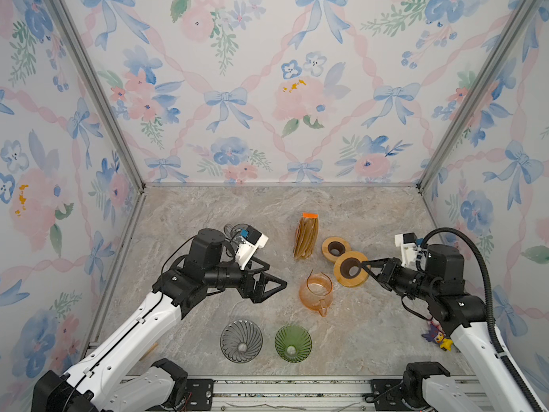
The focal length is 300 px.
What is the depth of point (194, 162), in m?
1.202
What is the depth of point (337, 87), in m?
0.970
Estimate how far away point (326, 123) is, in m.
1.072
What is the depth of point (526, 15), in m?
0.777
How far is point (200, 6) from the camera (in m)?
0.800
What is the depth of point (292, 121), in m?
1.069
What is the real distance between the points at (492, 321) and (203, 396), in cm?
65.9
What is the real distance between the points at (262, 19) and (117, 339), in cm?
85.3
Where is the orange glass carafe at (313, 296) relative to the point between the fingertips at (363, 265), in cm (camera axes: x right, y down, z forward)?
-10.0, 13.0, 17.6
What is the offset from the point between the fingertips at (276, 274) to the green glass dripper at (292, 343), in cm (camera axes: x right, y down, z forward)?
5.0, 21.4, 10.7
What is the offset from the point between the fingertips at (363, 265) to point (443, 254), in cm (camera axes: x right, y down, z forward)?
9.5, -5.2, -18.9
